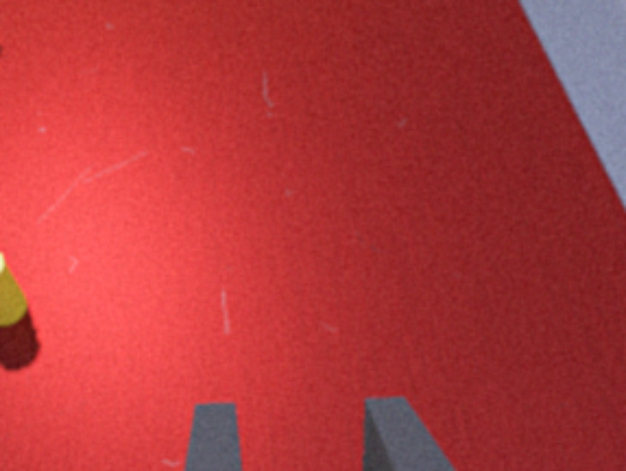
The distance from the camera to the spot at (321, 288) is 303 mm.
Between the spot at (99, 79) and the spot at (179, 216), the one lying at greater depth is the spot at (99, 79).
Taking depth into account, the spot at (570, 240) and the spot at (59, 22) are 292 mm apart.
The photo places the spot at (605, 121) at a depth of 1314 mm.
From the viewpoint of this photo, the spot at (450, 367) is 279 mm away.
